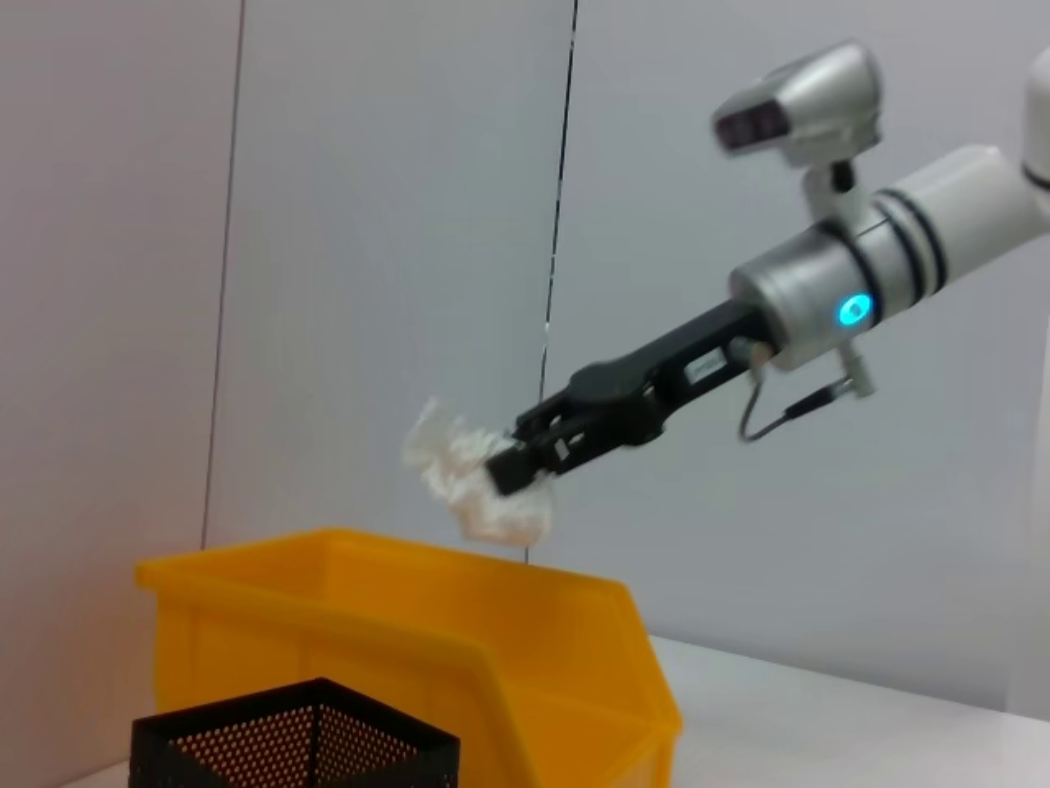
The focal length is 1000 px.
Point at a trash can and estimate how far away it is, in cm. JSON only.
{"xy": [412, 631], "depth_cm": 38.7}
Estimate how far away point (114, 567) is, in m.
0.512
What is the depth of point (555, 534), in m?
0.911
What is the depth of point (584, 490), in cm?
89.9
